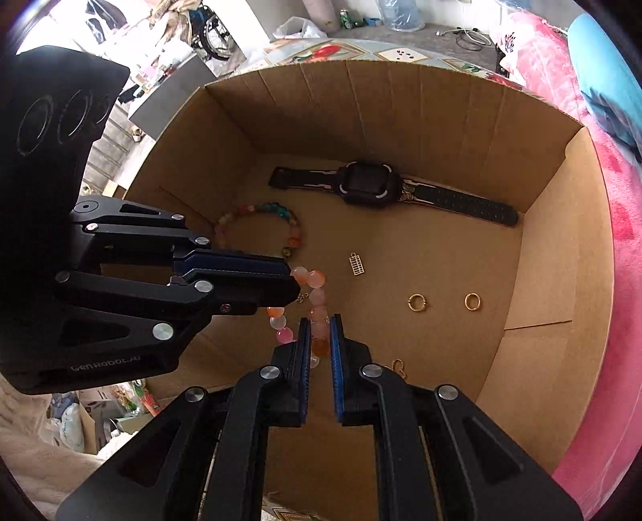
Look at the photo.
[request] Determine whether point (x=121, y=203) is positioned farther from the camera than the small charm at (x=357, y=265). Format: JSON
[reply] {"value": false}
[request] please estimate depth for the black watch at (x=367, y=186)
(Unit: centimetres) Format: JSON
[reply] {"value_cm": 19.1}
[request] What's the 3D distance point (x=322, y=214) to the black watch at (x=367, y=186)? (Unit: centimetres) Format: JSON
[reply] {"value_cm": 4.6}
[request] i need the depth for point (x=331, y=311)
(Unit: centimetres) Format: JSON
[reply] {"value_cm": 18.8}
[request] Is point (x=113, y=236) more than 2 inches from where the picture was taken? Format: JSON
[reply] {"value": true}
